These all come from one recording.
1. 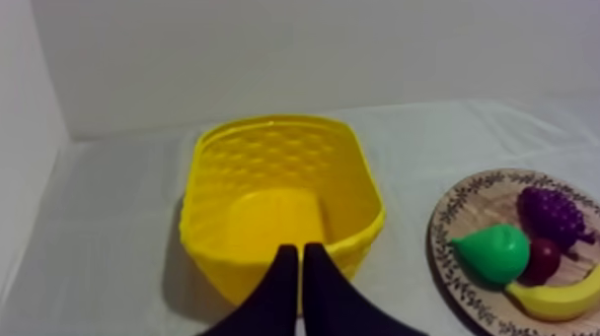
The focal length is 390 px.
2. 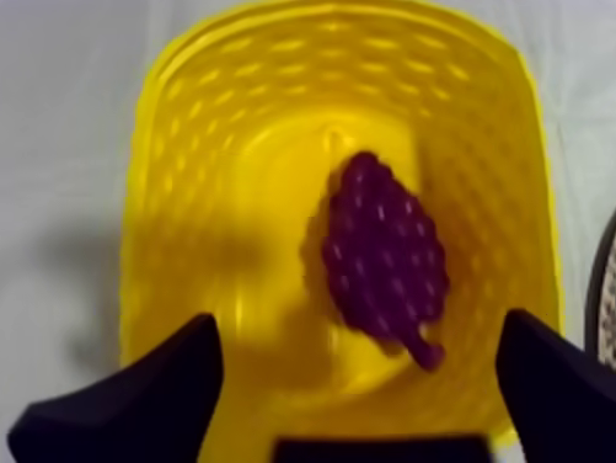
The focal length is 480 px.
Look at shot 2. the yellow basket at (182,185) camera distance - 10 inches.
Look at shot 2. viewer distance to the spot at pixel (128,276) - 8 inches.
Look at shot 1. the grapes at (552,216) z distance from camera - 17 inches.
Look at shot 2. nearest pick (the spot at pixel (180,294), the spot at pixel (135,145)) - The spot at pixel (135,145).
